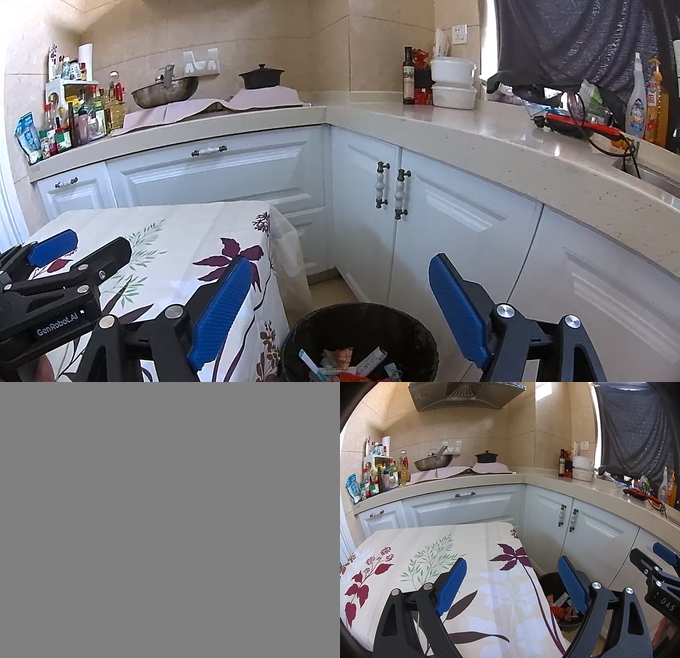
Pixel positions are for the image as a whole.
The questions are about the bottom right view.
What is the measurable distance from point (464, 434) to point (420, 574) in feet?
4.07

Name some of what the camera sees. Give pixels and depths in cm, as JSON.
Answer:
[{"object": "black pot", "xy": [487, 457], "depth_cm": 90.8}, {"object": "floral cloth", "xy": [435, 552], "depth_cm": 34.4}, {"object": "wok", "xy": [433, 462], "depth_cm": 67.9}]

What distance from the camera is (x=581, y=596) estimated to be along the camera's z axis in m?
0.07

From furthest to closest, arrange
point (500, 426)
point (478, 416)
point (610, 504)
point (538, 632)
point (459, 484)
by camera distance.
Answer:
1. point (500, 426)
2. point (478, 416)
3. point (459, 484)
4. point (610, 504)
5. point (538, 632)

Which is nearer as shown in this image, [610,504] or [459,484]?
[610,504]

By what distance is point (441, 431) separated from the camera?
84.7 centimetres

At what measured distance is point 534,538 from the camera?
91.2 cm

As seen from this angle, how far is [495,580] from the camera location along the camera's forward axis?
0.892ft

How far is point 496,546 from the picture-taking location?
0.39 m

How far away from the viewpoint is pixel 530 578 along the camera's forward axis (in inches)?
10.92

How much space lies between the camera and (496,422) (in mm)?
1043

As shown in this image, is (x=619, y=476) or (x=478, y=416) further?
(x=478, y=416)

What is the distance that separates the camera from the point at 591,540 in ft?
1.65

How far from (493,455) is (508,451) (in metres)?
0.36

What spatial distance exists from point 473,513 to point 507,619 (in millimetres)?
675

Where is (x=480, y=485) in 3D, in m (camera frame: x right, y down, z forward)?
(-0.181, -0.224, 0.716)

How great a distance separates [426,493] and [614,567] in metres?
0.98

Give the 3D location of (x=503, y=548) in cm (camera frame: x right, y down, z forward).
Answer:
(-2.3, 7.3, 37.9)
